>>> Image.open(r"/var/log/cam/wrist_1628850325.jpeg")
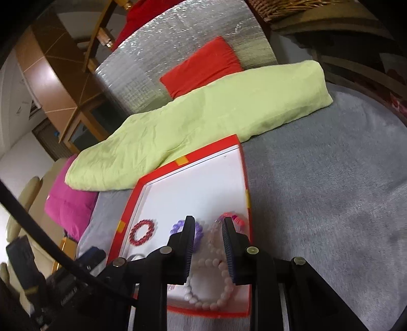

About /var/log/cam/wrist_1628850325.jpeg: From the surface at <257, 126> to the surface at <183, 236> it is 24.4cm.
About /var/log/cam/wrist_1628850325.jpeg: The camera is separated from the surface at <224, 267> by 15.4cm.
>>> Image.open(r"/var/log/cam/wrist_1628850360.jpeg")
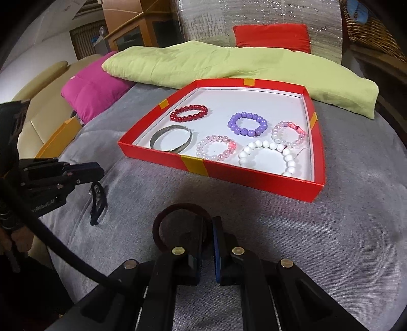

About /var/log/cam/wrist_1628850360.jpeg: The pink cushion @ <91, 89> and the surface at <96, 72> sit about 10.3cm from each other.
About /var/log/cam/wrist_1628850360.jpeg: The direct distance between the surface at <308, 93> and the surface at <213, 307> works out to 40.2cm.
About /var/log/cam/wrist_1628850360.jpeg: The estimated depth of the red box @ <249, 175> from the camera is 13.7cm.
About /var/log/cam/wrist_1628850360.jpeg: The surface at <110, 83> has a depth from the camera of 43.1cm.
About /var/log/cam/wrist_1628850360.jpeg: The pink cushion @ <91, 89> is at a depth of 40.8cm.
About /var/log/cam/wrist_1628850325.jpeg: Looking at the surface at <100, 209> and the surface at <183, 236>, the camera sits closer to the surface at <183, 236>.
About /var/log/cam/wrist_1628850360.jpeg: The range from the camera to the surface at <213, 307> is 9.0cm.
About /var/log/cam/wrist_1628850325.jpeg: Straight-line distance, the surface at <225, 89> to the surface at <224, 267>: 34.4cm.
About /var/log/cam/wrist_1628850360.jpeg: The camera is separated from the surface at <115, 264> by 12.3cm.
